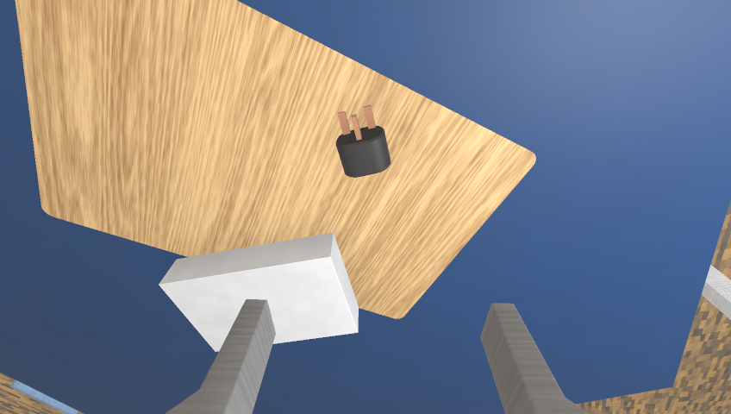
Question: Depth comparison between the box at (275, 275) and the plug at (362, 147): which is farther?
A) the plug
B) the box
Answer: B

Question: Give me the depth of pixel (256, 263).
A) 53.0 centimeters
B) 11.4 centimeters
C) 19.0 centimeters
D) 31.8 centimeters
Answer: D

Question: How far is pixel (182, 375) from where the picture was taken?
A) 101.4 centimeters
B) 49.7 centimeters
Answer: B

